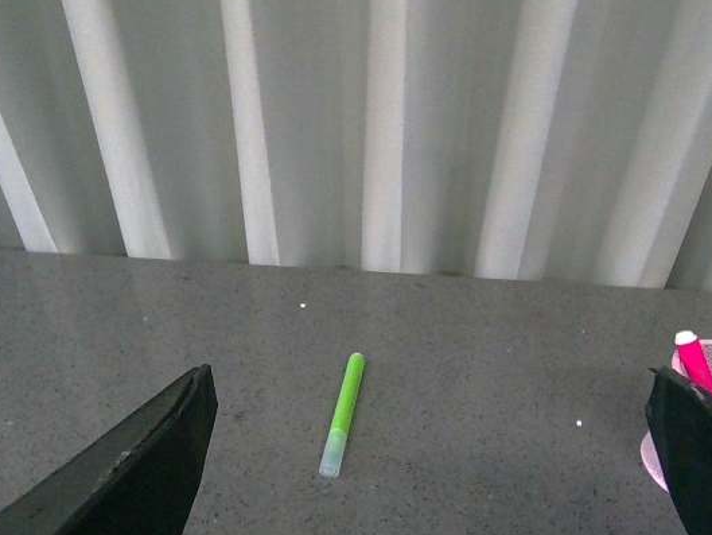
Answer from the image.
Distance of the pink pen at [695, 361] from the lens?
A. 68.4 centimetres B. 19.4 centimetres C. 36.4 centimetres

C

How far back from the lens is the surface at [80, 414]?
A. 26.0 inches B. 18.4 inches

B

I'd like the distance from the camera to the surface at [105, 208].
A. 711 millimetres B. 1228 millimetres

A

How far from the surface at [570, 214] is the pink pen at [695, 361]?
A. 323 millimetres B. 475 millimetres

A

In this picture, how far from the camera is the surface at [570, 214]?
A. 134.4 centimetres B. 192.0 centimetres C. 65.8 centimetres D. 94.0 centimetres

C

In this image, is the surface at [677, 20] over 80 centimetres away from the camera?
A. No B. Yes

A

